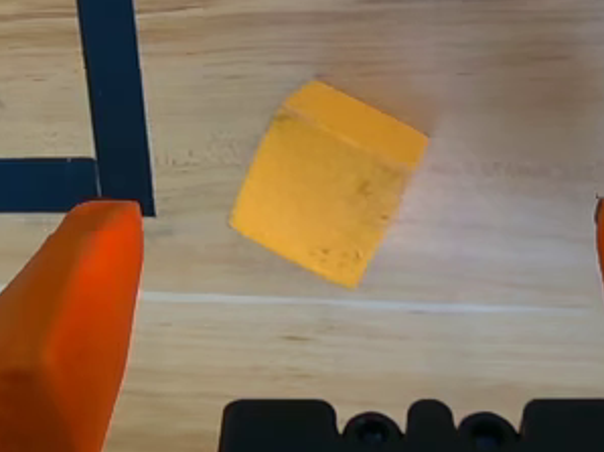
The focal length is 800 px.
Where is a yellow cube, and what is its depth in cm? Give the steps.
Position in the image: (335, 161)
Opposite edges: (260, 148), (393, 214)
Span in pixels = √((393 - 260)² + (214 - 148)²) = 148 px
Physical span ≈ 3.9 cm
Distance from the camera = focal length · physical span / span in pixels = 800 · 3.9 / 148 = 21.1 cm
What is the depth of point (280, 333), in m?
0.272
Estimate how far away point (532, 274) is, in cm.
24.7
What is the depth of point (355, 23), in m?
0.238
